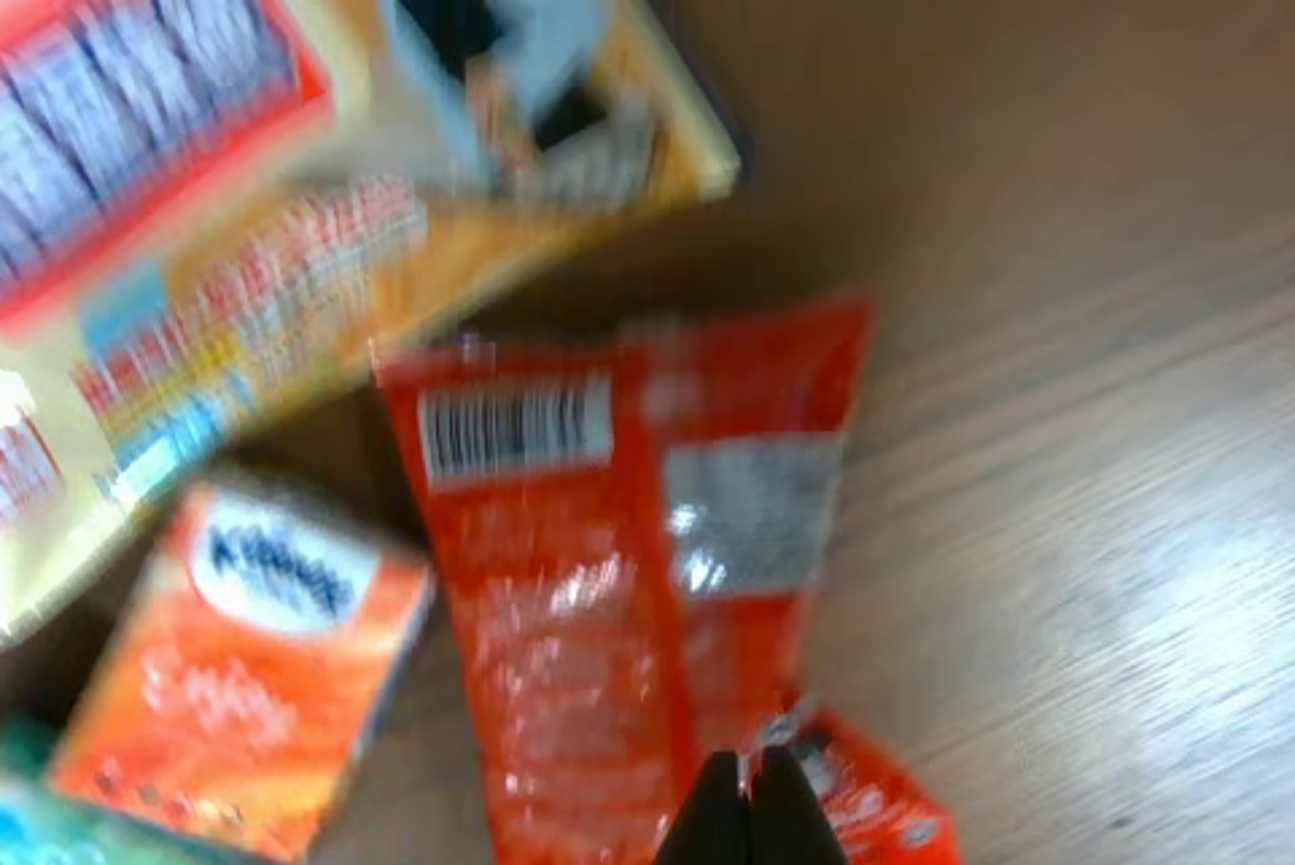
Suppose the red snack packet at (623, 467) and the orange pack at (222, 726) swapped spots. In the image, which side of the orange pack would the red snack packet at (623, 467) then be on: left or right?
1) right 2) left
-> 2
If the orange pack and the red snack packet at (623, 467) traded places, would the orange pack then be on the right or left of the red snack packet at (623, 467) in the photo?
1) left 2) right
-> 2
